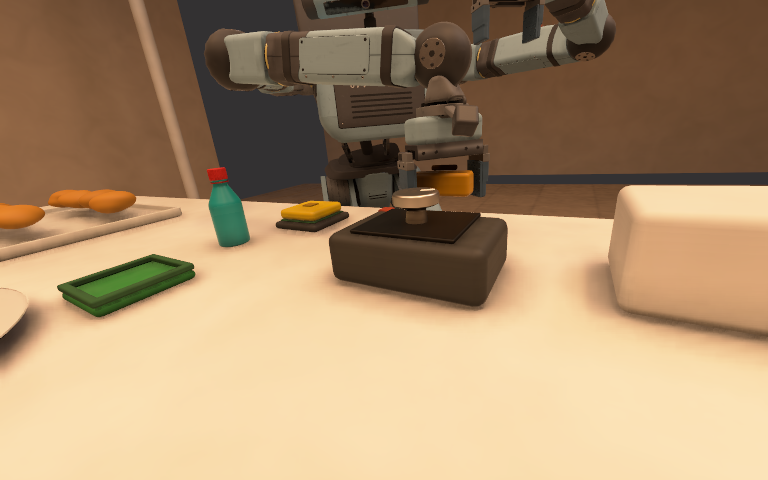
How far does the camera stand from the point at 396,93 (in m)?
0.968

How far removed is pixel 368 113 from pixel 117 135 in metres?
4.810

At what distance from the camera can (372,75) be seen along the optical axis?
412mm

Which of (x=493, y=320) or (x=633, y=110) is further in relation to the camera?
(x=633, y=110)

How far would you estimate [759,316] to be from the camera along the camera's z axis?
0.215 meters

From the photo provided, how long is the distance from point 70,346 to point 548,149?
6.156 metres

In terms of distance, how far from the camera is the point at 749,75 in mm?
3946

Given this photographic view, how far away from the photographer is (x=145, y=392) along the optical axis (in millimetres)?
224

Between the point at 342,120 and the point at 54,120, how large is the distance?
467.8 cm

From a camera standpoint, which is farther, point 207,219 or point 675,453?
point 207,219

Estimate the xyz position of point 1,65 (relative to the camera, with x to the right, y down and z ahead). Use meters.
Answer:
(-4.013, -1.831, 3.234)

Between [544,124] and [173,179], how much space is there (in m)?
6.067

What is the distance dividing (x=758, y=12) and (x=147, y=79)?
792.2 cm

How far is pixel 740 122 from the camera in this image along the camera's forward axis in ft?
13.496

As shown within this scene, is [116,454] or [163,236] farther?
[163,236]

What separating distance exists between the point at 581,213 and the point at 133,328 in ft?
11.905

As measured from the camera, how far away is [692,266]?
225mm

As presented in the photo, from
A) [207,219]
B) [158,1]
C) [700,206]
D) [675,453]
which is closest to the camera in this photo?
[675,453]

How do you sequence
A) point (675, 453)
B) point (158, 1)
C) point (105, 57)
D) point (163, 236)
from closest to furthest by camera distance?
point (675, 453), point (163, 236), point (105, 57), point (158, 1)

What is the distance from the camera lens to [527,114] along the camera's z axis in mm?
5309

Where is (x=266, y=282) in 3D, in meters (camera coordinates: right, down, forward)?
(-0.146, 0.053, 0.384)

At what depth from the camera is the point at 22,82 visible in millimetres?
3367

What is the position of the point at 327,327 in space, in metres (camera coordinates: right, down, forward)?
(-0.052, 0.080, 0.281)
